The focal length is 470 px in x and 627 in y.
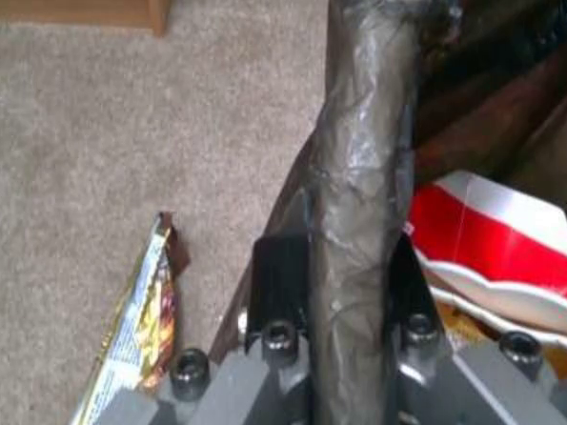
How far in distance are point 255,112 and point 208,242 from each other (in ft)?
0.497

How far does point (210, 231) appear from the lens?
478 millimetres

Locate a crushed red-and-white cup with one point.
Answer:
(513, 251)

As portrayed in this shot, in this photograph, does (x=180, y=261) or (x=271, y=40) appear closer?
(x=180, y=261)

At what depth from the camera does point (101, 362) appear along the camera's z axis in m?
0.395

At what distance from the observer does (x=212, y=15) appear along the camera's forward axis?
653 millimetres

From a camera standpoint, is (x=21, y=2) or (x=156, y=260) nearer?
(x=156, y=260)

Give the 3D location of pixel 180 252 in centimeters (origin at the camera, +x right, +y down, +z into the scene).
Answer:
(-9.8, 2.9, 45.8)

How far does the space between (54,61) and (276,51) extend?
280 mm

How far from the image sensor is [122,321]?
41.3 cm

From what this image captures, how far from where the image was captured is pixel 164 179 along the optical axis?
1.670 ft

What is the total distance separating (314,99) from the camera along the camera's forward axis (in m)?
0.583

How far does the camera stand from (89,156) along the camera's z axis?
1.702 feet

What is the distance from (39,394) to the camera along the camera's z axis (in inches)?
15.35

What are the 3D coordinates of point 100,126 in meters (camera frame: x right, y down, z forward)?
(-0.208, -0.074, 0.541)

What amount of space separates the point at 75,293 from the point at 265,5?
1.312 feet

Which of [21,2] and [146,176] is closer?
[146,176]

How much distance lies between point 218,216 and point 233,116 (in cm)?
11.6

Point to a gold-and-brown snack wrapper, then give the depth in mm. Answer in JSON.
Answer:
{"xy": [137, 319], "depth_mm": 410}
